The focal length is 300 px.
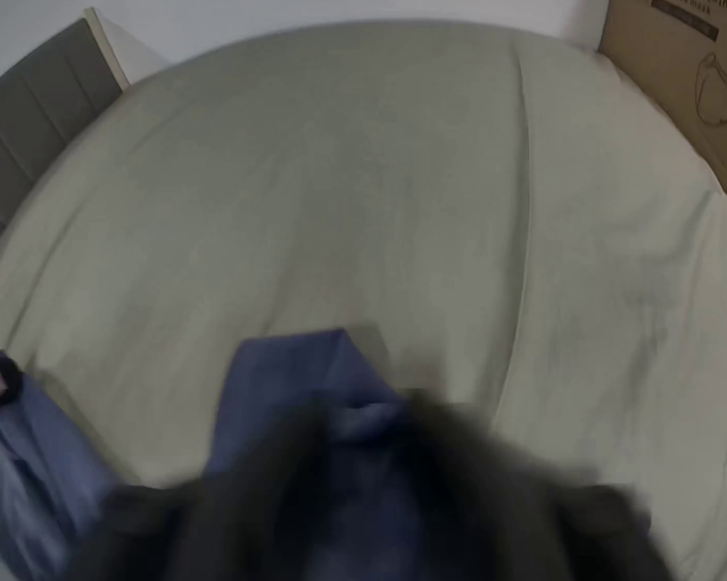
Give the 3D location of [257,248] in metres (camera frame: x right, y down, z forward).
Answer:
(-0.068, -0.026, 0.180)

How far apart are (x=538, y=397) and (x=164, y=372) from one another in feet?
0.670

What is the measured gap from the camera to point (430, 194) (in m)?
0.184

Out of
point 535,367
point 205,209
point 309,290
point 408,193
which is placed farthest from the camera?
point 205,209

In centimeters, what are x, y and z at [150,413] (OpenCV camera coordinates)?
(-12.6, 7.5, 13.6)

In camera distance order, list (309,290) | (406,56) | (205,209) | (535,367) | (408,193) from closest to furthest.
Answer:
1. (535,367)
2. (309,290)
3. (408,193)
4. (205,209)
5. (406,56)

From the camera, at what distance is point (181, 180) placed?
235mm

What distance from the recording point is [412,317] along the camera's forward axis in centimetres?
14.7

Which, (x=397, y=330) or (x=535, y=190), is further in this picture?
(x=535, y=190)

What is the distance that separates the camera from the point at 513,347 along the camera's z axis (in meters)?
0.131

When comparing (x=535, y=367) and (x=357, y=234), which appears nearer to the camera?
(x=535, y=367)

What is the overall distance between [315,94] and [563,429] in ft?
1.190

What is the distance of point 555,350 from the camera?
127mm

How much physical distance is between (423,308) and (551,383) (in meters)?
0.076

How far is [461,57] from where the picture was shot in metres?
0.303

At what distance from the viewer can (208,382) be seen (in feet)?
0.467

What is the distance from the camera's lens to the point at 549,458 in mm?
104

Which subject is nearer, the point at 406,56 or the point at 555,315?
the point at 555,315

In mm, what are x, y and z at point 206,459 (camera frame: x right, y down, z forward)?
(-80, 88, 122)

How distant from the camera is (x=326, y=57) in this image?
343 mm

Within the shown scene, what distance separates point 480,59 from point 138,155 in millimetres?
479

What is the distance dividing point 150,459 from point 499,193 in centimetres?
27.6

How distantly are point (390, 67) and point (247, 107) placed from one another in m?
0.183
